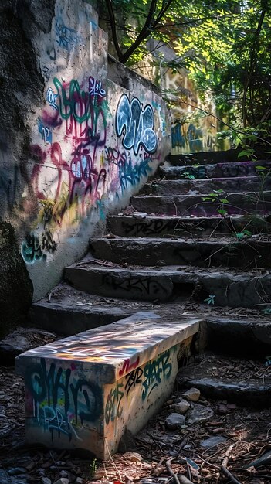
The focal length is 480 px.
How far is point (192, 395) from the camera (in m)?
3.129
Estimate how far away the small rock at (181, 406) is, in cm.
301.6
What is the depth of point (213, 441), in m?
2.711
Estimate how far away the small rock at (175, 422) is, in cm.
288.9
